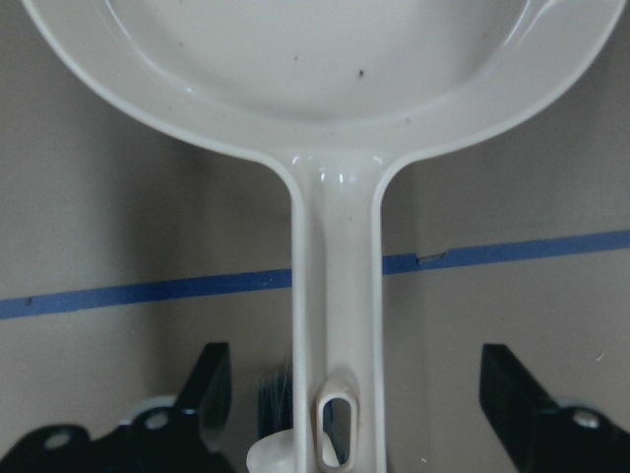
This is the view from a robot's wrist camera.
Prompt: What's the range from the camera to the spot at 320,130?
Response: 20.5 cm

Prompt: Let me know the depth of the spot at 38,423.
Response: 22.9 cm

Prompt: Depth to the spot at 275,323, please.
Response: 22.9 cm

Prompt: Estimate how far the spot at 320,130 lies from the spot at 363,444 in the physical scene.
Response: 13.4 cm

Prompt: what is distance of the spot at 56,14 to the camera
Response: 17.4 cm

